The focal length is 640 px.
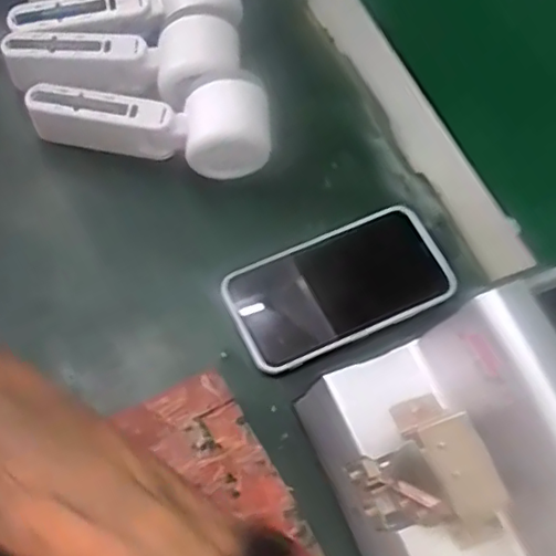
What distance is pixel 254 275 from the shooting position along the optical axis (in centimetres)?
44.1

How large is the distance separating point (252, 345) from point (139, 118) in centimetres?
17.1

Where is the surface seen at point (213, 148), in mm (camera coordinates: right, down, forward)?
(-46, -87, 440)

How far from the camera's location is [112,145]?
454mm

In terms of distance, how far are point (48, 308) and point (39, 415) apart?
168 mm

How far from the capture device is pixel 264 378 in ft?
1.385

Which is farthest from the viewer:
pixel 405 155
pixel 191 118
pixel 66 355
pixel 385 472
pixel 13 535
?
pixel 405 155

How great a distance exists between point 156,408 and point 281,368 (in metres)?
0.098

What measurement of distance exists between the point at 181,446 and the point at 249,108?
226mm

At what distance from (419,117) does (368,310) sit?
169 mm

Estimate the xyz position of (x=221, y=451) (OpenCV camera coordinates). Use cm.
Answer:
(-3.3, 9.9, 35.8)

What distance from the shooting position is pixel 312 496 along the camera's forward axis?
15.72 inches

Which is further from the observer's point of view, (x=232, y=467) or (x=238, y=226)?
(x=238, y=226)

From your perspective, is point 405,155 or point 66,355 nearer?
point 66,355

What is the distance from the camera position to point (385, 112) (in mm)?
514

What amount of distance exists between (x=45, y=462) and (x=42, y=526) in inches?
0.97

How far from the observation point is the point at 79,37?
1.500 ft

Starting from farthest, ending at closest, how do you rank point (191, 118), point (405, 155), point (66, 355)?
point (405, 155), point (191, 118), point (66, 355)

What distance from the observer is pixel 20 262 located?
414mm

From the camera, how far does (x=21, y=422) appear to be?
0.795 ft

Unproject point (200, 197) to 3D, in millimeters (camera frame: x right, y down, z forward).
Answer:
(-57, -57, 457)

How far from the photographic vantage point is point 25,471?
231mm

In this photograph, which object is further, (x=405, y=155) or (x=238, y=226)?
(x=405, y=155)
